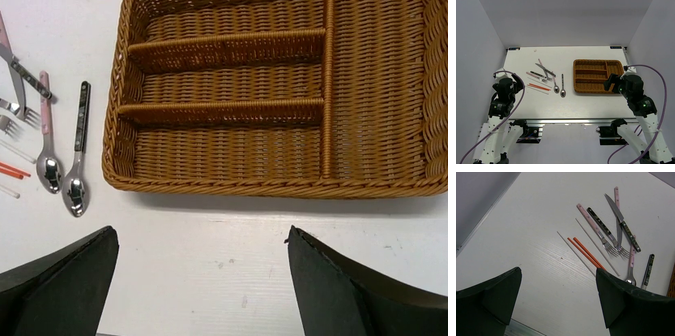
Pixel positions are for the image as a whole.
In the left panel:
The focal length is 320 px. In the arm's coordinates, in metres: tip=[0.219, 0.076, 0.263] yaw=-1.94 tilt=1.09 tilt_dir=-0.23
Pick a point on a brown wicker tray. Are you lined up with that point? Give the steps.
Brown wicker tray: pixel (281, 189)
Where the gripper would land, going straight down: (266, 249)
Error right in the picture ≈ 0.024 m
Error up in the picture ≈ 0.061 m
Picture right, in the arm's axes = (cos(yaw), sin(yaw)) = (cos(-1.94), sin(-1.94)) = (-0.361, -0.933)
Picture up, in the arm's axes = (-sin(yaw), cos(yaw)) = (0.933, -0.361)
Move = error right × picture right + error up × picture up = 0.024 × (-0.361, -0.933) + 0.061 × (0.933, -0.361) = (0.048, -0.044) m
New position = tip + move = (0.219, 0.076) + (0.048, -0.044) = (0.267, 0.032) m
Length of the move = √(0.048² + (-0.044)²) = 0.065 m
Lined up (within 0.02 m)? 0.065 ≥ 0.02, so no
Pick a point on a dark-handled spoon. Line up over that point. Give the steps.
Dark-handled spoon: pixel (78, 152)
Where the gripper would land, going straight down: (266, 249)
Error right in the picture ≈ -0.280 m
Error up in the picture ≈ 0.146 m
Picture right, in the arm's axes = (cos(yaw), sin(yaw)) = (cos(-1.94), sin(-1.94)) = (-0.361, -0.933)
Picture up, in the arm's axes = (-sin(yaw), cos(yaw)) = (0.933, -0.361)
Move = error right × picture right + error up × picture up = -0.280 × (-0.361, -0.933) + 0.146 × (0.933, -0.361) = (0.237, 0.209) m
New position = tip + move = (0.219, 0.076) + (0.237, 0.209) = (0.456, 0.285) m
Length of the move = √(0.237² + 0.209²) = 0.316 m
Lined up to begin with (within 0.02 m)? 0.316 ≥ 0.02, so no
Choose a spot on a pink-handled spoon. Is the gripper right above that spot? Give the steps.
Pink-handled spoon: pixel (47, 146)
Where the gripper would land, going straight down: (266, 249)
Error right in the picture ≈ -0.341 m
Error up in the picture ≈ 0.163 m
Picture right, in the arm's axes = (cos(yaw), sin(yaw)) = (cos(-1.94), sin(-1.94)) = (-0.361, -0.933)
Picture up, in the arm's axes = (-sin(yaw), cos(yaw)) = (0.933, -0.361)
Move = error right × picture right + error up × picture up = -0.341 × (-0.361, -0.933) + 0.163 × (0.933, -0.361) = (0.275, 0.259) m
New position = tip + move = (0.219, 0.076) + (0.275, 0.259) = (0.494, 0.335) m
Length of the move = √(0.275² + 0.259²) = 0.378 m
Lined up (within 0.02 m)? 0.378 ≥ 0.02, so no
